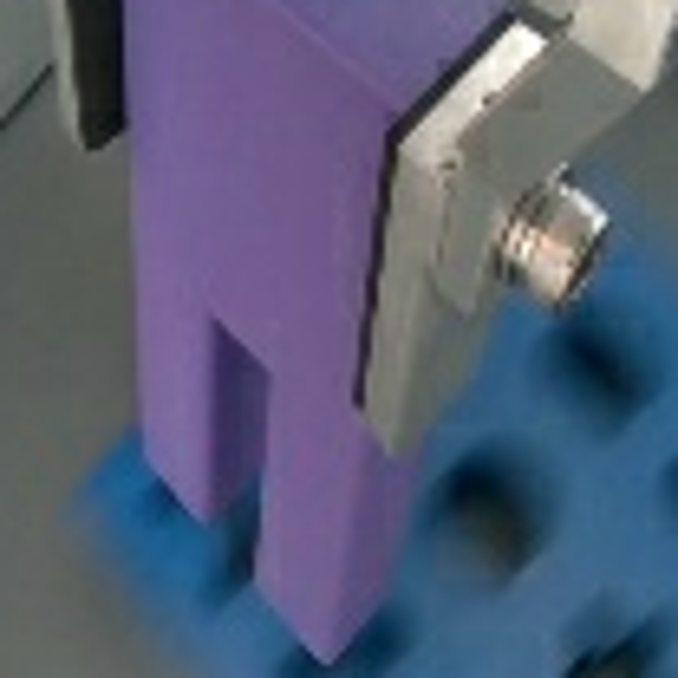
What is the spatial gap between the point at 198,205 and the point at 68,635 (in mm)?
330

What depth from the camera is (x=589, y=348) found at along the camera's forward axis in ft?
1.47

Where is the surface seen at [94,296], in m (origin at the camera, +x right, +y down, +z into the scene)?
(-0.123, -0.016, 0.501)

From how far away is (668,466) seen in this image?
413 mm

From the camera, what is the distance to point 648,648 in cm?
39.0

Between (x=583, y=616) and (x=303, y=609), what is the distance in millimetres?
232

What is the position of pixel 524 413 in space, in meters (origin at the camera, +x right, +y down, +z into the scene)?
(0.073, 0.023, 0.421)

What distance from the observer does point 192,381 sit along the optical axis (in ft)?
0.59

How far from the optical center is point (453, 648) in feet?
1.28

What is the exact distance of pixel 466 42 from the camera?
0.399 feet

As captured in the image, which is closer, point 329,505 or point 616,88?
point 616,88

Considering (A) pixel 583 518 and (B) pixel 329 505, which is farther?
(A) pixel 583 518

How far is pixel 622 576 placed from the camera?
0.40 metres

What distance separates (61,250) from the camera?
20.11 inches

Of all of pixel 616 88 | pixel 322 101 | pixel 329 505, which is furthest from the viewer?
pixel 329 505

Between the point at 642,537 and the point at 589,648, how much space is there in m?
0.04

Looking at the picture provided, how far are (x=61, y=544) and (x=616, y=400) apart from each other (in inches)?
9.83

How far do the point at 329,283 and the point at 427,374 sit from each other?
0.69 inches

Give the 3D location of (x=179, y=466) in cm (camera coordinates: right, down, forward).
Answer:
(-3.2, 1.9, 20.1)

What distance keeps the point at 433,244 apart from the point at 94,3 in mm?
64

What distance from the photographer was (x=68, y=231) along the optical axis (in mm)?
514

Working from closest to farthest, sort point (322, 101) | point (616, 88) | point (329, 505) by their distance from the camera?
point (616, 88) < point (322, 101) < point (329, 505)
